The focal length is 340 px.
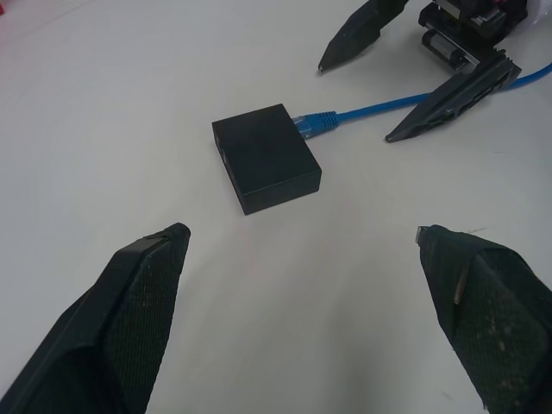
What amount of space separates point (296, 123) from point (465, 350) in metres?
0.155

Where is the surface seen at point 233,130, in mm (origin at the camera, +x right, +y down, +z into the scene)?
(-24, -44, 192)

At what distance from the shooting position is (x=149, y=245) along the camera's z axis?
8.0 cm

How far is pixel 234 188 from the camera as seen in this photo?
7.55 inches

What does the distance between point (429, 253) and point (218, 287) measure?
10.1 cm

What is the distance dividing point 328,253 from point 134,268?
116 mm

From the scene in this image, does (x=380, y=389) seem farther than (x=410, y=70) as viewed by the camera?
No

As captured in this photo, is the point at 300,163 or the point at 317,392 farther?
the point at 300,163

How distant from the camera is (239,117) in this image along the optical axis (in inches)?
7.76

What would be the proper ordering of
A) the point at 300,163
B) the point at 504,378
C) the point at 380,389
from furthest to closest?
1. the point at 300,163
2. the point at 380,389
3. the point at 504,378

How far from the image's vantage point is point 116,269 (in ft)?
0.230

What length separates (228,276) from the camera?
166 mm

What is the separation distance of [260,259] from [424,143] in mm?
124

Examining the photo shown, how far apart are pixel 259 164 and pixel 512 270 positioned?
130 mm

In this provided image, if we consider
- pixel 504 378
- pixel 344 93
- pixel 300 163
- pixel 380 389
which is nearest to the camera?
pixel 504 378

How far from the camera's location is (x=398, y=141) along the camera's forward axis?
20.8 cm

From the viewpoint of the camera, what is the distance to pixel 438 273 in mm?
87

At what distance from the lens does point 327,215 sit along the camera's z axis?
0.184m

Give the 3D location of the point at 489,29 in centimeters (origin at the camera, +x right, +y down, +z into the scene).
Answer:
(12.0, -10.1, 18.9)

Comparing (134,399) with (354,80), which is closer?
(134,399)

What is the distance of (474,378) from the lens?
0.072 metres

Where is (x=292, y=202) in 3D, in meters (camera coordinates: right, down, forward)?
(0.009, -0.003, 0.189)

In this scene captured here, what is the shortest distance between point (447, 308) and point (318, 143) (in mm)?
143
